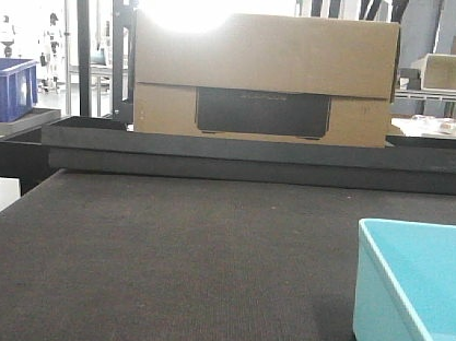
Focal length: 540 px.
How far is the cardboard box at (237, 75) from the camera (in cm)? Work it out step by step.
Real span ≈ 46.7 cm
Opposite edges: (136, 70), (393, 85)
Span in the image = √((393 - 136)² + (85 - 70)²) = 257 px
Distance = focal length · real span / span in the image = 540 · 46.7 / 257 = 98.1 cm
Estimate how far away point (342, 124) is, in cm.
100.2
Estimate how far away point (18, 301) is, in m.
0.509
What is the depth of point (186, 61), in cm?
98.1
